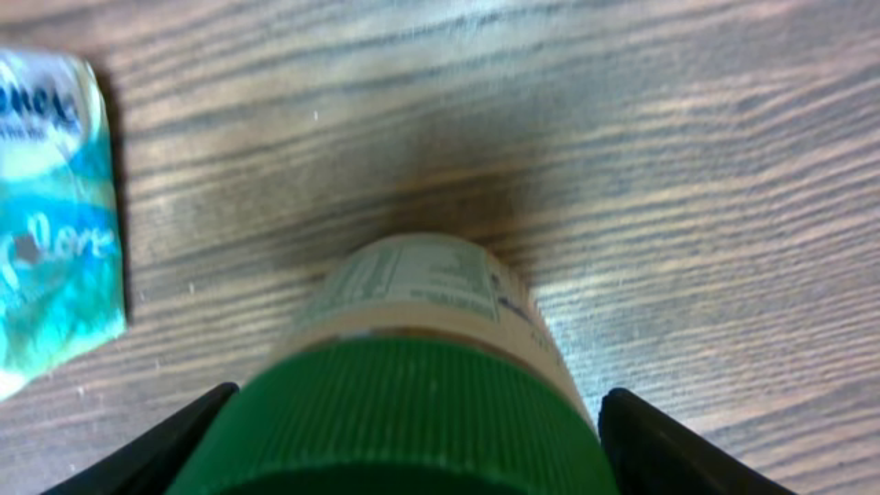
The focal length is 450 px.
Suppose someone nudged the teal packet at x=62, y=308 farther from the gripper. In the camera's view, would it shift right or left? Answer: Left.
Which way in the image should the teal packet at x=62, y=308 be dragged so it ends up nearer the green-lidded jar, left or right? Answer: Right.
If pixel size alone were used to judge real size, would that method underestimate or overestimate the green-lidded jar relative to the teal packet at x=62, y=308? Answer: Overestimate.
